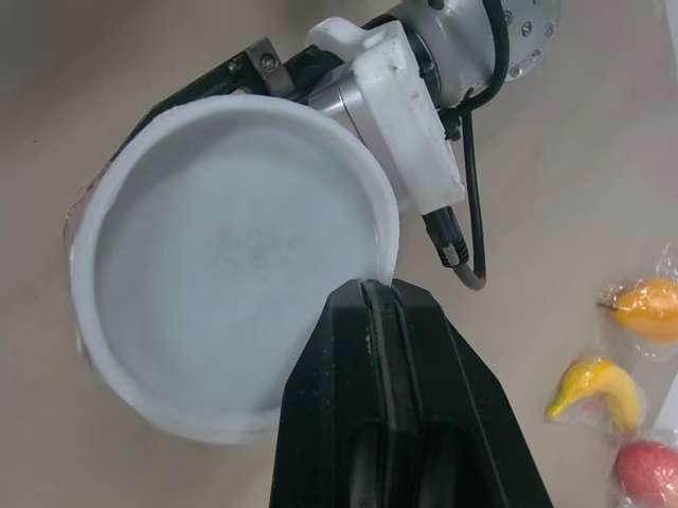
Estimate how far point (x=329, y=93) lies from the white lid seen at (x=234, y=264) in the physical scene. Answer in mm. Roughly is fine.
61 millimeters
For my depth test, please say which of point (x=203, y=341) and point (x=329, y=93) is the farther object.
point (x=329, y=93)
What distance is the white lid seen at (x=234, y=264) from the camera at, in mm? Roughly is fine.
100 millimeters
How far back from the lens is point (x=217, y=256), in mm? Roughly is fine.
99 millimeters
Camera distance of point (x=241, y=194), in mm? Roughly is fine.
97 millimeters
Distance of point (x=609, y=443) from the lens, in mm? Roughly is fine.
500 millimeters
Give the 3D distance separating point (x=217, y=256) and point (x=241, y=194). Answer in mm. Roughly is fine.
16 millimeters
